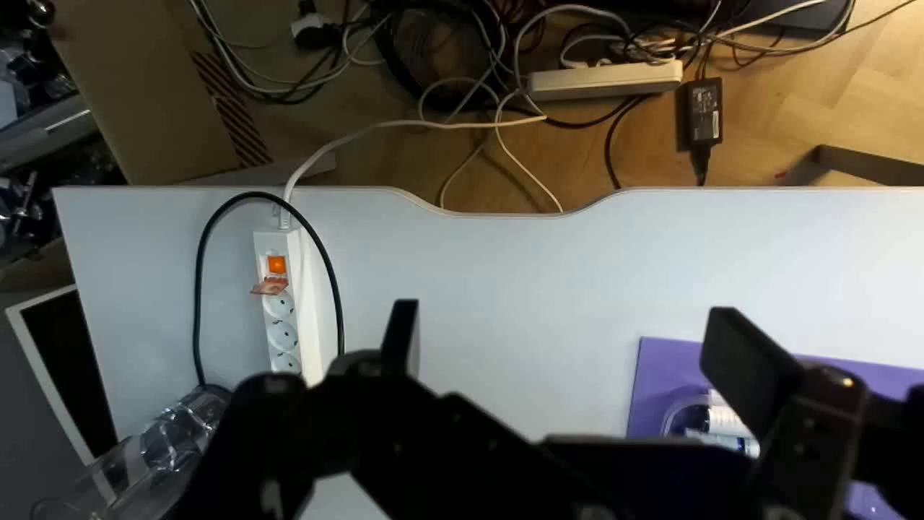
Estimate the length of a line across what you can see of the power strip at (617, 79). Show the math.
Actual span ≈ 31.2 cm
Endpoints: (528, 87), (682, 74)
Apparent span = √((682 - 528)² + (87 - 74)²) = 155 px
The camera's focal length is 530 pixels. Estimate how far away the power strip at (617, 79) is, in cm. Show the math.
Depth = focal length · actual span / apparent span = 530 · 31.2 / 155 = 106.7 cm
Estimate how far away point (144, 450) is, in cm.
64.6
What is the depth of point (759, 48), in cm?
109.8
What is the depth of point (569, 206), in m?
1.28
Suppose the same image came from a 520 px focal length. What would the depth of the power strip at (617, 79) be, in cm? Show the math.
Depth = focal length · actual span / apparent span = 520 · 31.2 / 155 = 104.7 cm
